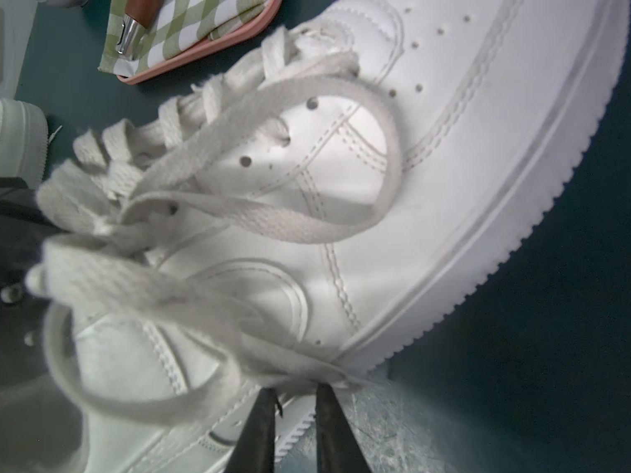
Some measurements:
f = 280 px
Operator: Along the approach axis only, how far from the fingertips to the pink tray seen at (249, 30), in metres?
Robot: 0.202 m
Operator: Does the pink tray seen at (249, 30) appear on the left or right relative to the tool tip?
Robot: left
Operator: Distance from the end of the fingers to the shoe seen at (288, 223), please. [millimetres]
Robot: 58 mm
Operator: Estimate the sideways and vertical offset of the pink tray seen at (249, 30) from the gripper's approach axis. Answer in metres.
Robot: left: 0.030 m, then up: 0.131 m
